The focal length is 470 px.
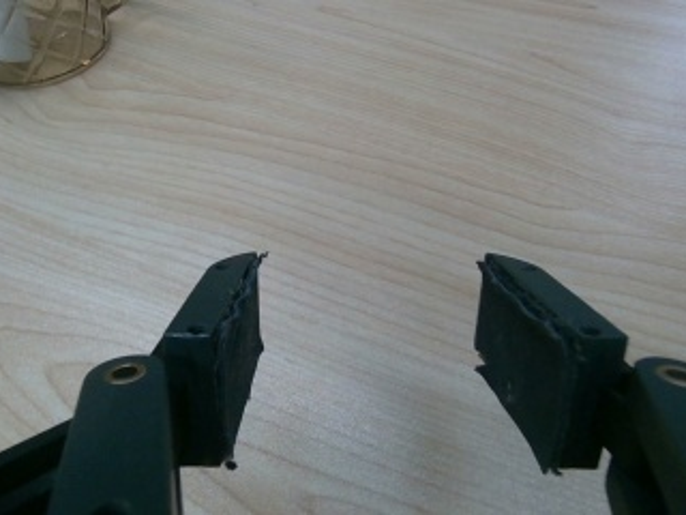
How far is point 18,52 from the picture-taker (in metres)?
0.208

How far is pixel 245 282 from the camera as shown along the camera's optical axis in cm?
9.0

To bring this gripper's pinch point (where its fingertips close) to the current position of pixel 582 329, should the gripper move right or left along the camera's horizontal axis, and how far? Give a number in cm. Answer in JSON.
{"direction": "right", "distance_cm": 3.0}

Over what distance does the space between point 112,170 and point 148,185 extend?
0.064 feet

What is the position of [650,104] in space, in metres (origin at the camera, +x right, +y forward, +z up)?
(0.139, 0.213, 0.069)

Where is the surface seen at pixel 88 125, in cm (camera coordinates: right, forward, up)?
(-11.4, 20.5, 5.9)

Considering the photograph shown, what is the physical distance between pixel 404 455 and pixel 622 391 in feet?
0.246

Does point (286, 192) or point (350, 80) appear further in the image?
point (350, 80)

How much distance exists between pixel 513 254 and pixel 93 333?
0.478 ft

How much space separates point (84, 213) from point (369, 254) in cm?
11.1

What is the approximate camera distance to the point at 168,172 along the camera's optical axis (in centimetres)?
18.9

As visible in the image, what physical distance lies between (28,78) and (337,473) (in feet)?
0.738

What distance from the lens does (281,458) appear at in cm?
12.9

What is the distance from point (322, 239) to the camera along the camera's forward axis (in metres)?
0.171

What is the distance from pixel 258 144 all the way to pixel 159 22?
0.381ft

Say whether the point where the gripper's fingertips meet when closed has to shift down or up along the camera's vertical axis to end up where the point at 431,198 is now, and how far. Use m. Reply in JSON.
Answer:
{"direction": "up", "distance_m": 0.029}

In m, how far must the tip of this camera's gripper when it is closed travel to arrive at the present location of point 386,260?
0.054

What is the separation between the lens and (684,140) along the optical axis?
0.200 m

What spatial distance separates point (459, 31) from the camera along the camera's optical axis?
246 mm

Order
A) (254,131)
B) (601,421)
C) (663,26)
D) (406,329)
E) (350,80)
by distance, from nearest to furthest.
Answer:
(601,421) → (406,329) → (254,131) → (350,80) → (663,26)

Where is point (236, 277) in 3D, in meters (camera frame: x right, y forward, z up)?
(-0.021, 0.090, -0.004)

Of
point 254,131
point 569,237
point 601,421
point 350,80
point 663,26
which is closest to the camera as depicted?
point 601,421

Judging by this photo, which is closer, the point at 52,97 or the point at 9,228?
the point at 9,228

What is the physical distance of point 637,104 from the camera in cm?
21.3

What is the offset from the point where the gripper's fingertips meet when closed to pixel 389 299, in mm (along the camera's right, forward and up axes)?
(10, 45, -8)

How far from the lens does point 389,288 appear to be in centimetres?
15.9

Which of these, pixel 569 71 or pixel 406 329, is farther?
pixel 569 71
